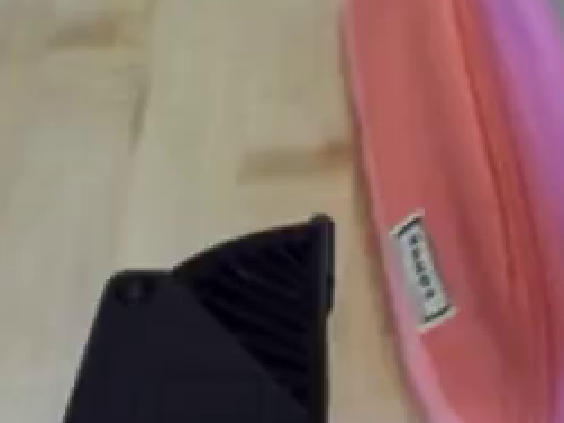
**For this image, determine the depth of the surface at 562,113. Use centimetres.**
About 24.5 cm.

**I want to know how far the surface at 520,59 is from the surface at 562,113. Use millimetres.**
The distance is about 21 mm.

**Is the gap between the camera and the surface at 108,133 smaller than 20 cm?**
No

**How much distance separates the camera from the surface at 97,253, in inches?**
The surface at 97,253 sits about 12.9 in away.

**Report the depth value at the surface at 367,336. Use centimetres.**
Roughly 30.5 cm from the viewpoint.

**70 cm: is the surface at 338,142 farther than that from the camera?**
No

